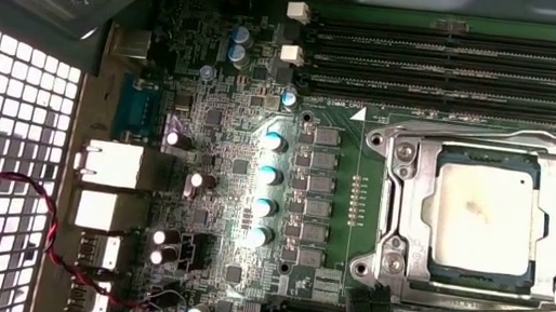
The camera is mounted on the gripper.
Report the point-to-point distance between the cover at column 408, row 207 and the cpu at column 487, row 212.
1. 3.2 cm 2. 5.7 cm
1
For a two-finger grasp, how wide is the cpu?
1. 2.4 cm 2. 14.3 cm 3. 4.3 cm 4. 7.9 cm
3
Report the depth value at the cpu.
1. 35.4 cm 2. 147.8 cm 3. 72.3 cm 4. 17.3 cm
4
